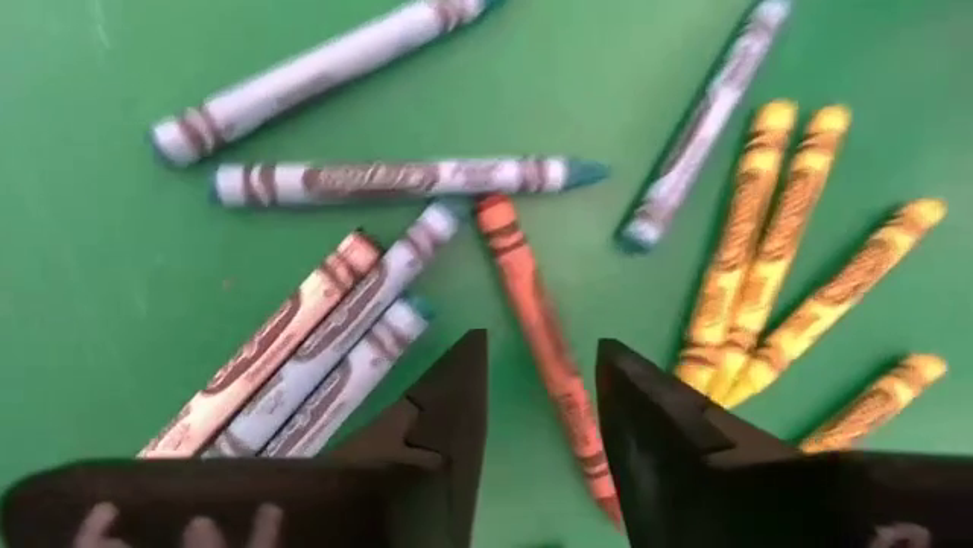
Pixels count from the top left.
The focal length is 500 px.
Suppose the brown crayon at pixel (271, 344) is dragged straight away from the orange crayon at pixel (497, 223). Which way does it move in the camera's view, left or right? Answer: left
If you number the objects in this photo along a horizontal line so that the brown crayon at pixel (271, 344) gets a larger number than the orange crayon at pixel (497, 223), do you start counting from the right or left? Answer: right
If this photo were printed as a transparency, would the yellow crayon at pixel (818, 312) appear on the left or right when viewed face-up? Answer: right
If this photo were printed on thin paper, held up to a light and viewed from the back, on which side would the yellow crayon at pixel (818, 312) be: right or left? Answer: left
If the image is covered over from the top downward, is the orange crayon at pixel (497, 223) hidden before the yellow crayon at pixel (818, 312)? Answer: yes
